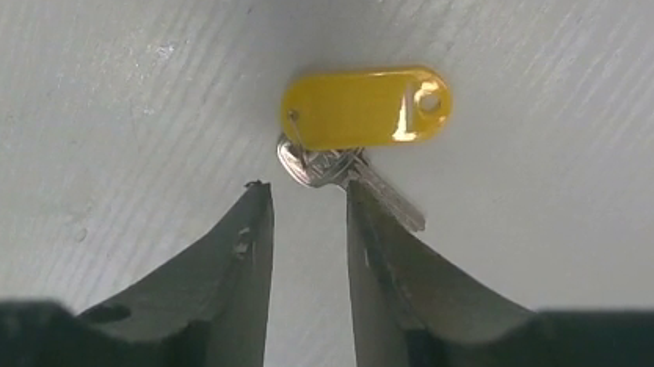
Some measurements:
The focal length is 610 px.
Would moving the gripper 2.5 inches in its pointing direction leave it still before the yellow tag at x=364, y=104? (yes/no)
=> No
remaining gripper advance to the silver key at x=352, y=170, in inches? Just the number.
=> 0.9
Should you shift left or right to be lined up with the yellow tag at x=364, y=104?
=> right
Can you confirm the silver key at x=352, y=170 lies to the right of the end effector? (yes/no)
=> Yes
